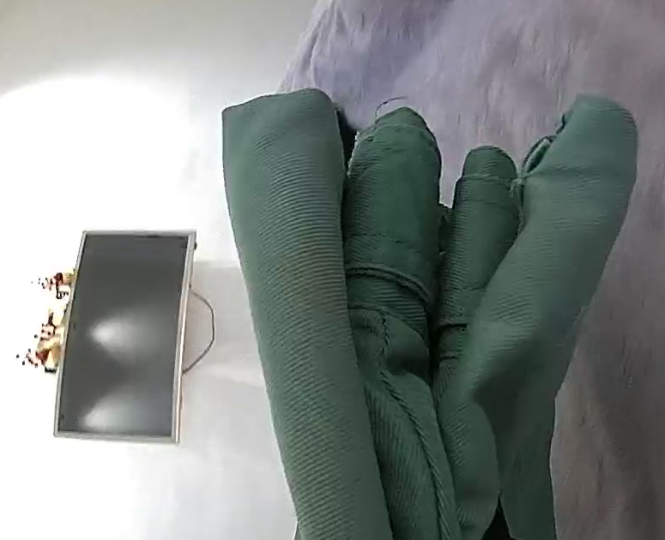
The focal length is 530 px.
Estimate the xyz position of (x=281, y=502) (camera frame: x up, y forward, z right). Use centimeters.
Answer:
(-70.0, 151.0, -17.3)

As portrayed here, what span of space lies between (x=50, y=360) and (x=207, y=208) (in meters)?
0.772

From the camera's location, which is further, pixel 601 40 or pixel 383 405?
pixel 601 40

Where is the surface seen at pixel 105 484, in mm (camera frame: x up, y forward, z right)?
(-616, 1434, -723)

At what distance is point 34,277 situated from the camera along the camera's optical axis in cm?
169.3

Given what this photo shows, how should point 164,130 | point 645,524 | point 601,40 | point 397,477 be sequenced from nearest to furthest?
point 397,477, point 645,524, point 601,40, point 164,130

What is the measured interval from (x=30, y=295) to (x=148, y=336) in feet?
1.642

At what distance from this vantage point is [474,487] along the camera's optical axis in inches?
3.03

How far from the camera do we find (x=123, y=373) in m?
1.573

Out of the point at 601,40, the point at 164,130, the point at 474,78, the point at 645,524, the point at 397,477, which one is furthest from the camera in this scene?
the point at 164,130

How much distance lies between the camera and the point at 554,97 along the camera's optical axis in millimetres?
278

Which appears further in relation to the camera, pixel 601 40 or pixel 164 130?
pixel 164 130

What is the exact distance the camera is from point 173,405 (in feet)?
5.088

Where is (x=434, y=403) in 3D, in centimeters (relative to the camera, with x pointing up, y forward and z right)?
(-2.2, 8.4, 1.7)

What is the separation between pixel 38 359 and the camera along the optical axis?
1.571 metres

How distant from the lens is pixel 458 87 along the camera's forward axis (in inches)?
17.23

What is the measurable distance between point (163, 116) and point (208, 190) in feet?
1.477

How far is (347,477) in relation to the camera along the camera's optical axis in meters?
0.068

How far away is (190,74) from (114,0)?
82.5 centimetres

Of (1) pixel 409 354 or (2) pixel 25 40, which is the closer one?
(1) pixel 409 354

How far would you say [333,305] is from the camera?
0.077 meters

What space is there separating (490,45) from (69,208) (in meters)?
1.835

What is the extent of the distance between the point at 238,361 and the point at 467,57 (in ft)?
4.626
